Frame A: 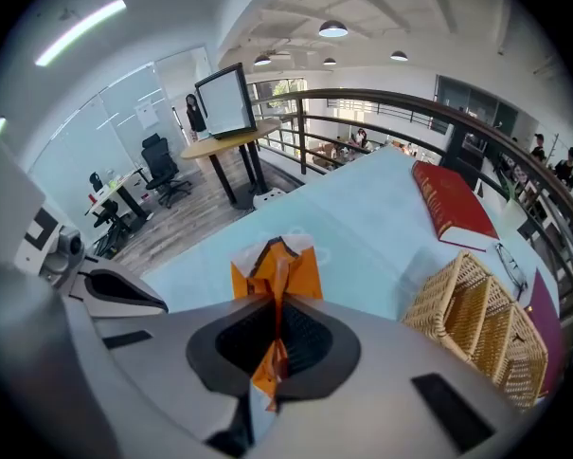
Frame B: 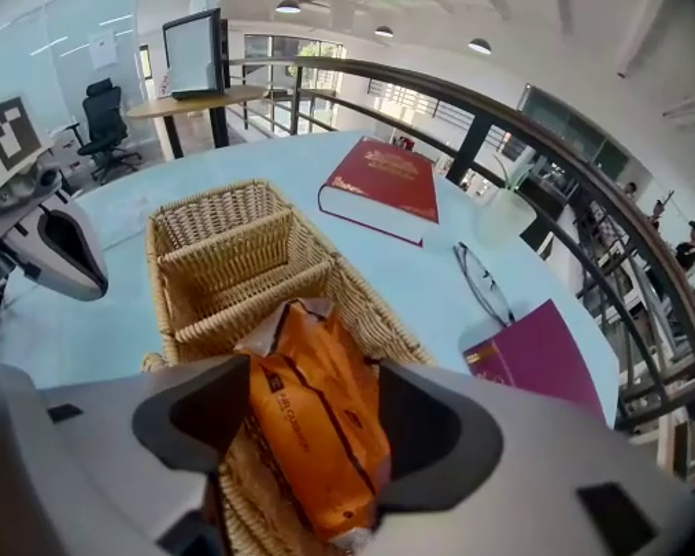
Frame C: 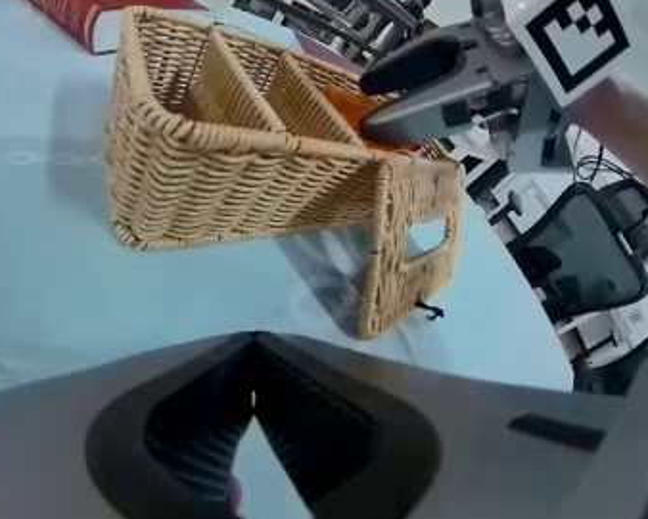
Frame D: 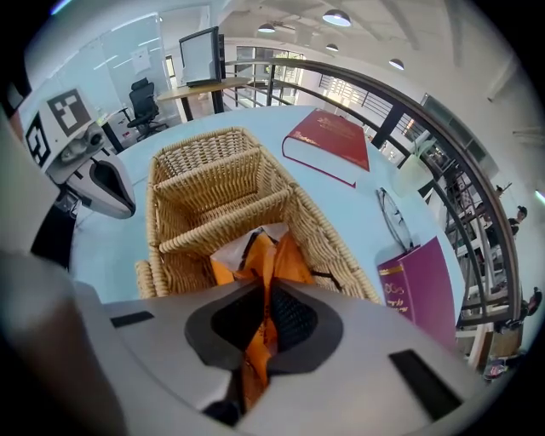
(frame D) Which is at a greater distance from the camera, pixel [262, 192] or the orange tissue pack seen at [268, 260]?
Pixel [262, 192]
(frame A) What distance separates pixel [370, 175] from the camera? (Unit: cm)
37.0 centimeters
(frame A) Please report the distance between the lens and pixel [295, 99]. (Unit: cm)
108.1 centimeters
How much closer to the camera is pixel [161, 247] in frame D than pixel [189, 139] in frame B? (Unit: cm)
183.2 centimeters
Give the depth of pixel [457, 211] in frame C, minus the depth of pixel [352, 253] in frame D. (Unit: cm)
12.0 centimeters
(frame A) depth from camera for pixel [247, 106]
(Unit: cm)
71.8 centimeters
